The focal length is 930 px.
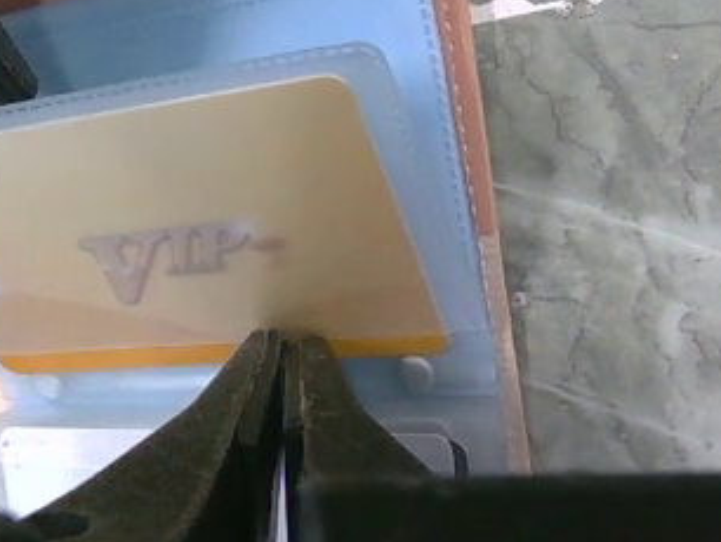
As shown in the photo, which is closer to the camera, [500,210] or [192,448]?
[192,448]

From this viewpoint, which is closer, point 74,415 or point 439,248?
point 439,248

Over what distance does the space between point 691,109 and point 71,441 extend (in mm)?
116

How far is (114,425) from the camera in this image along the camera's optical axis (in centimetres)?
16.1

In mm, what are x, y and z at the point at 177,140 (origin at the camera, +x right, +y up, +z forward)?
(-26, 18, 129)

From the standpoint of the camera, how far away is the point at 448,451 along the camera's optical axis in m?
0.14

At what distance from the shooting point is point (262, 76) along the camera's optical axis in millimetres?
121

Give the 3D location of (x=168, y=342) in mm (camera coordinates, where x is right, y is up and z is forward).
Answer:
(-32, -12, 155)

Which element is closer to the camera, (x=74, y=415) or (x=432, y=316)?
(x=432, y=316)

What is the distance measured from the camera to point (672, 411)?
14.1 cm

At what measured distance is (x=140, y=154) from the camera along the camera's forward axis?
132 mm

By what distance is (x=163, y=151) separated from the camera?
0.429 feet

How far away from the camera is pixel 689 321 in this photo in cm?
13.7

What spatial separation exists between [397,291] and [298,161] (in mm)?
25

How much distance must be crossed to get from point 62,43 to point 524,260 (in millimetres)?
82

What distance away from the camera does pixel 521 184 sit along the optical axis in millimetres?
141

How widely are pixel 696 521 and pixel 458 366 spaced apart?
11.1 cm

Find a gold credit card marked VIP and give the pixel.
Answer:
(187, 234)
